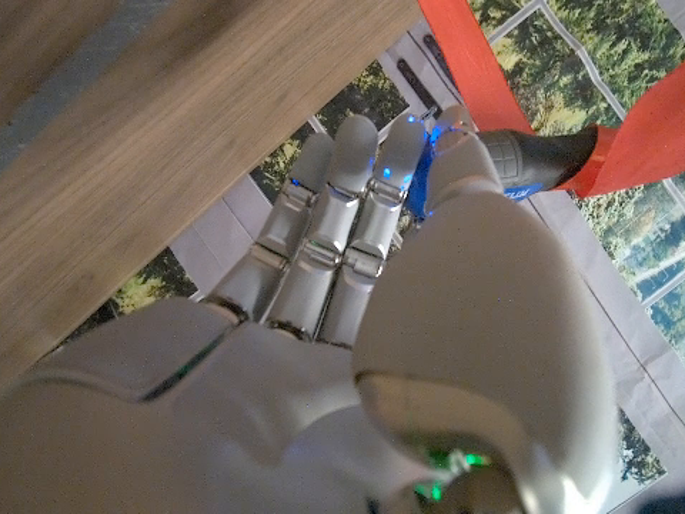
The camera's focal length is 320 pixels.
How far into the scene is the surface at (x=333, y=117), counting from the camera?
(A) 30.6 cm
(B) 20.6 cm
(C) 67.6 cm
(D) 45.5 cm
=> D
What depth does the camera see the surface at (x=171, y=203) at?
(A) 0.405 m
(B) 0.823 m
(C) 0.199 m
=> A
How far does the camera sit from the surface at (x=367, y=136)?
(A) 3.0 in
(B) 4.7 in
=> B
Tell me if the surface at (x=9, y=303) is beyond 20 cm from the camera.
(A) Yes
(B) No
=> A
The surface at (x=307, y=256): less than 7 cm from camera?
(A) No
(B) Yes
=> A
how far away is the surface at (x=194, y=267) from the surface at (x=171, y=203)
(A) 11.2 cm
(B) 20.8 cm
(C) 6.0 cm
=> A
